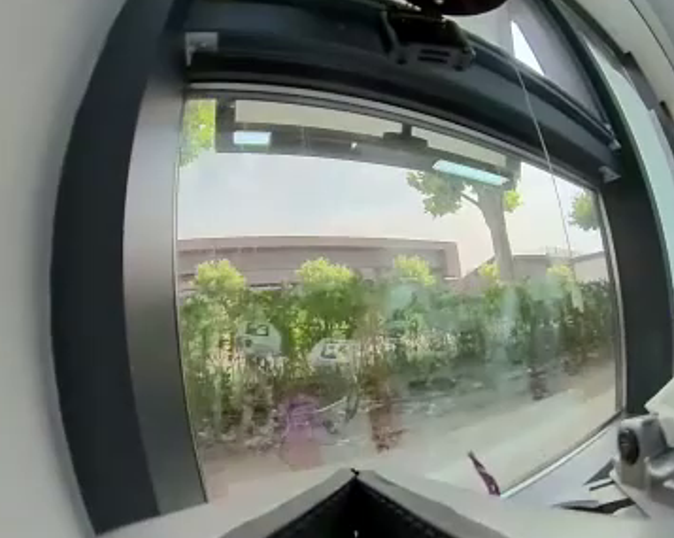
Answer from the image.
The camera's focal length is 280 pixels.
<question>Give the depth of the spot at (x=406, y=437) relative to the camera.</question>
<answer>roughly 11.8 inches</answer>
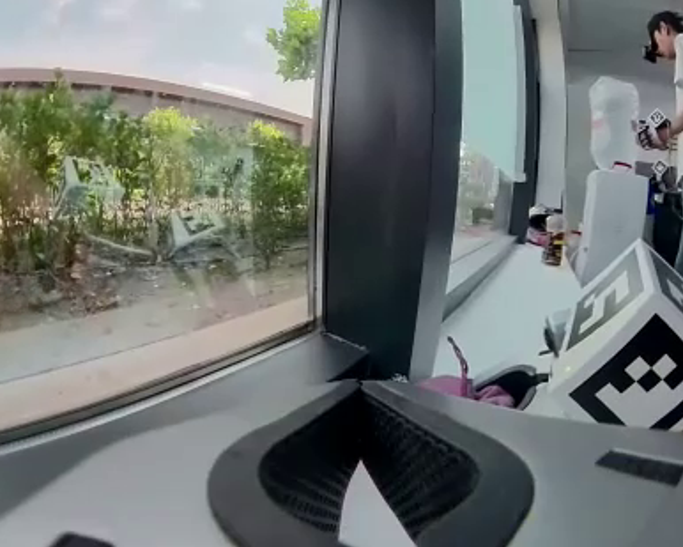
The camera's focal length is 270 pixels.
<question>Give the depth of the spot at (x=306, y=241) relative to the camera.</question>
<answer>roughly 11.5 inches</answer>
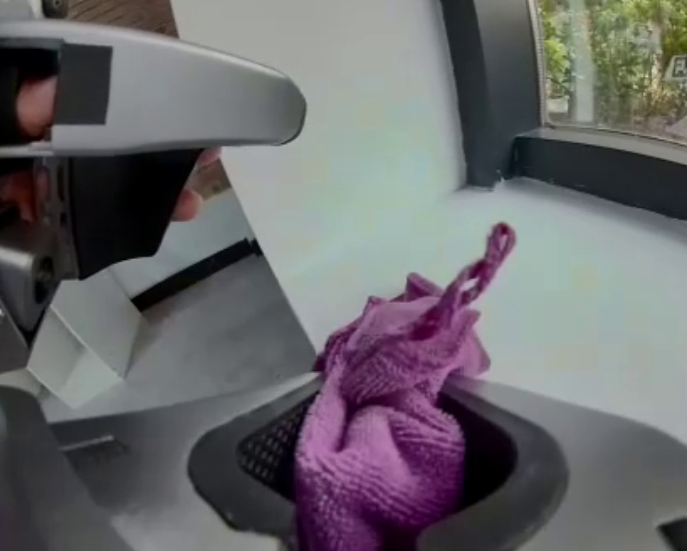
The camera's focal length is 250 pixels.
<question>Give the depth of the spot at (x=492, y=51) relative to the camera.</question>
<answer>roughly 6.4 inches</answer>
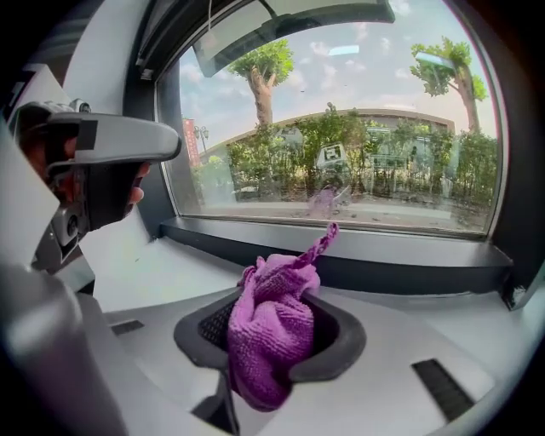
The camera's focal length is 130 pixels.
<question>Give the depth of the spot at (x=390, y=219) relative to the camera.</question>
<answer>roughly 6.2 inches</answer>
